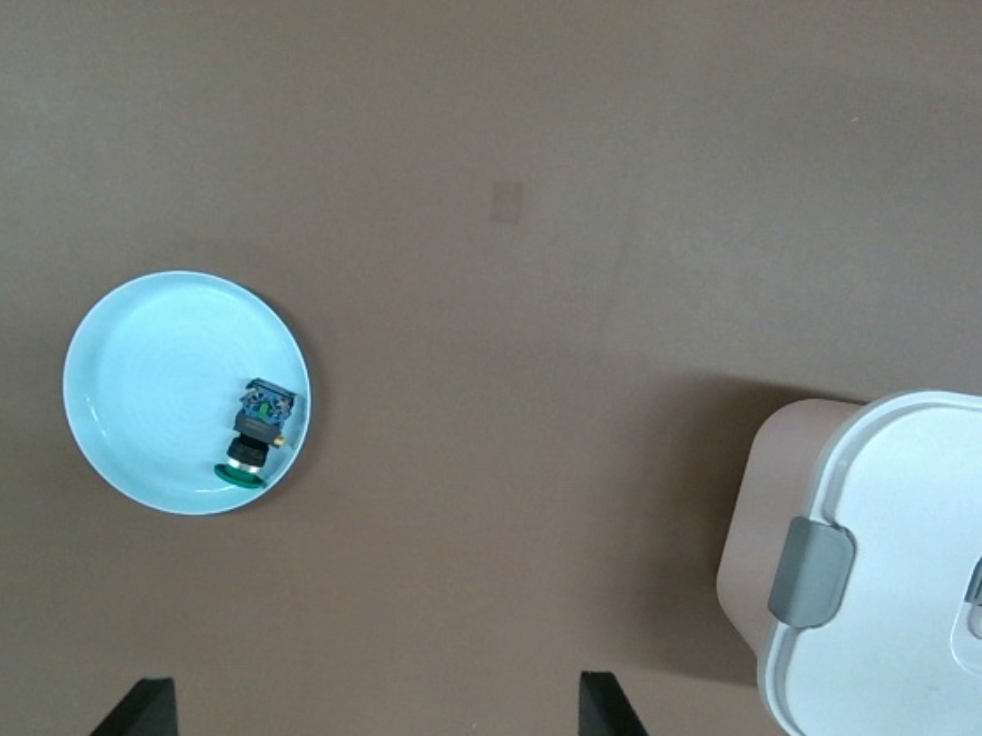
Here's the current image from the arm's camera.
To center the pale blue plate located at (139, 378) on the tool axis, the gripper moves 20.8cm left and 6.9cm up.
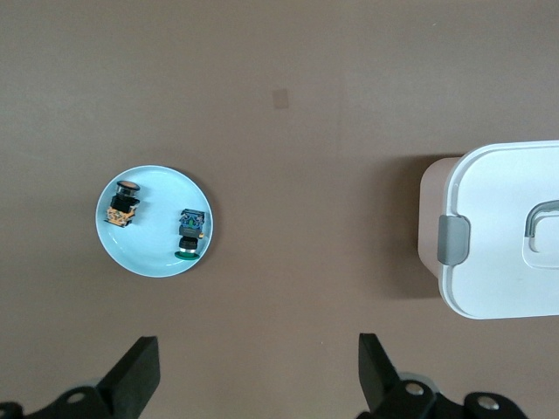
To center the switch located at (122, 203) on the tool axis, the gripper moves 23.7cm left and 4.5cm up.
